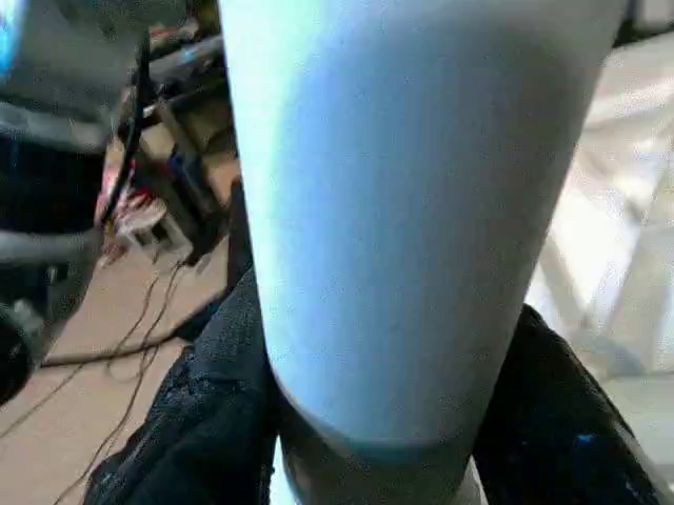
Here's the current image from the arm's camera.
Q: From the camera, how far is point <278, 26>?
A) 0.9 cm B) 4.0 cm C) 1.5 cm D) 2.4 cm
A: B)
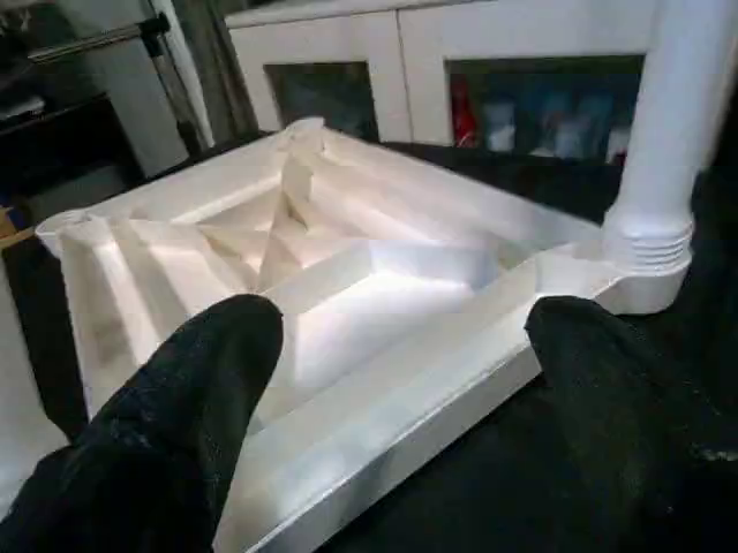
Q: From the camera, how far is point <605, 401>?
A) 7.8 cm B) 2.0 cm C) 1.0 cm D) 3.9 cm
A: A)
